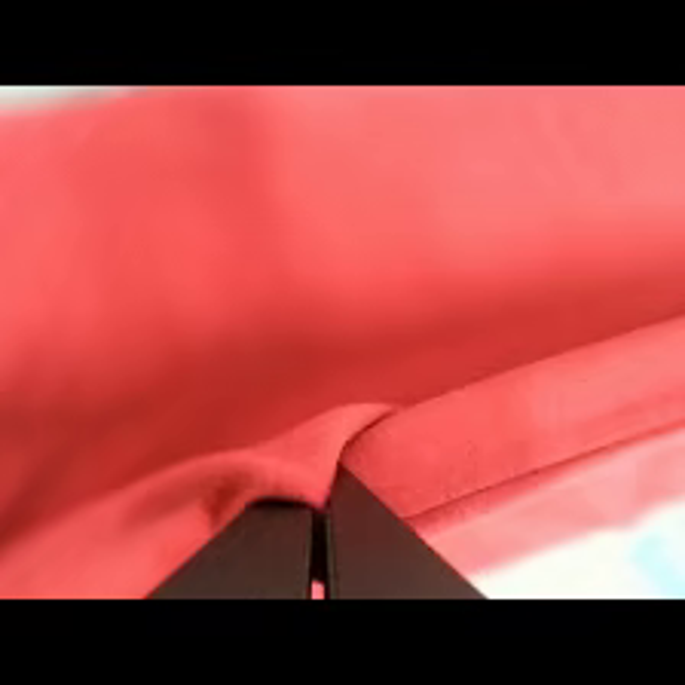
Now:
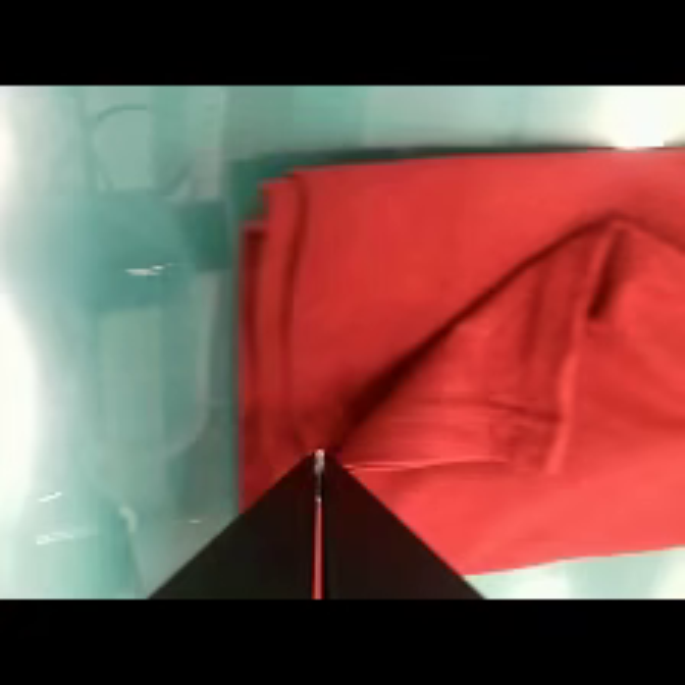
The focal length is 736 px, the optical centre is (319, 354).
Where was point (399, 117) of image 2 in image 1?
out of view
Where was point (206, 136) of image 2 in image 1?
out of view
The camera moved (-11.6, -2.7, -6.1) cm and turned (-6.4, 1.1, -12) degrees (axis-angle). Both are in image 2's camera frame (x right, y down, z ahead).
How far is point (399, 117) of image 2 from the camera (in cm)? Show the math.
In image 1: out of view, so can't triangulate
Estimated depth ≈ 23.8 cm
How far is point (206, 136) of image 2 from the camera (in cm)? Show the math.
In image 1: out of view, so can't triangulate
Estimated depth ≈ 22.3 cm
